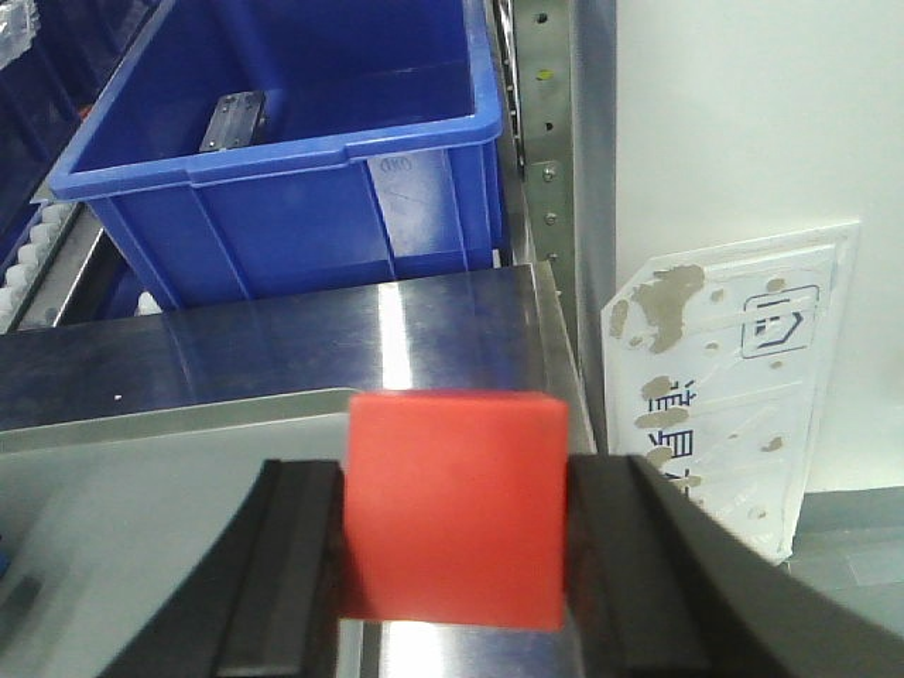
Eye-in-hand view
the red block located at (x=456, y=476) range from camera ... 10.4 centimeters
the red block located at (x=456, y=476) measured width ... 3.3 centimeters
